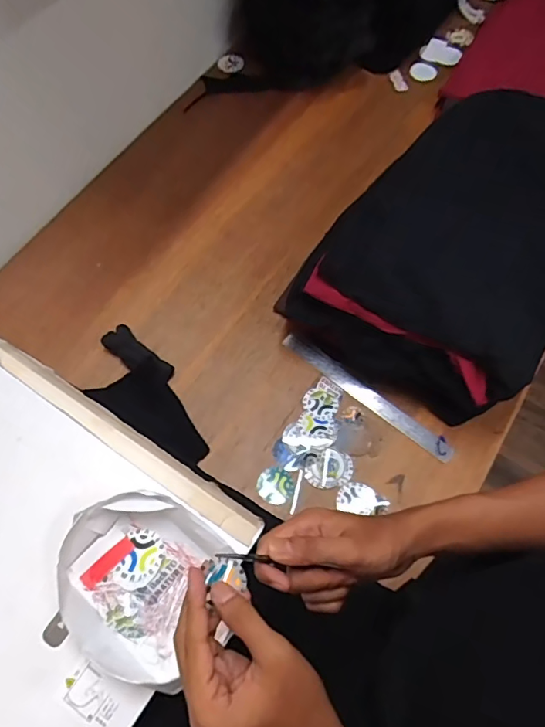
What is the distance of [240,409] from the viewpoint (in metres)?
0.793

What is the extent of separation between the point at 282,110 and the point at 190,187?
261mm

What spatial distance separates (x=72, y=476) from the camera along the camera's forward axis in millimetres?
584

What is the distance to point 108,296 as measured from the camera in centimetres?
91.0

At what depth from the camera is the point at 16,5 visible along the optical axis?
858 mm

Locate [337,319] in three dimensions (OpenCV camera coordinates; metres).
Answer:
(0.096, -0.064, 0.740)

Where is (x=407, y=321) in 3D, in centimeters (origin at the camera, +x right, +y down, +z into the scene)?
(18.9, -5.8, 69.8)

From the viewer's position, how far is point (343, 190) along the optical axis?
1.032 metres

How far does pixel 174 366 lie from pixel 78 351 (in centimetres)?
17.1

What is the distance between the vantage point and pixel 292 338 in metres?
0.850

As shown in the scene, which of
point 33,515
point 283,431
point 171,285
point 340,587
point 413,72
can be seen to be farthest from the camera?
point 413,72

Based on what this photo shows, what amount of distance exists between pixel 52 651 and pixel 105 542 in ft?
0.385

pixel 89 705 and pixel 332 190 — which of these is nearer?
pixel 89 705

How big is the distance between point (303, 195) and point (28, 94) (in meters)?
0.555

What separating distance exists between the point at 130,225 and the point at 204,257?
15.6 centimetres

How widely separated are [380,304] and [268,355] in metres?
0.214

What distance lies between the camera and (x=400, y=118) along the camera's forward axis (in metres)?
1.078

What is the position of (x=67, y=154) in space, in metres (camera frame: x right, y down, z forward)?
(-0.440, -0.445, 1.108)

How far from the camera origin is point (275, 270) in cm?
91.5

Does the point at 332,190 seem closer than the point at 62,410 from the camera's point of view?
No

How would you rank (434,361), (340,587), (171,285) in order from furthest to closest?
(171,285) > (434,361) > (340,587)

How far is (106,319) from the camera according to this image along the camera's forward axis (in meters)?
0.865

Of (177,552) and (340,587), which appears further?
(177,552)
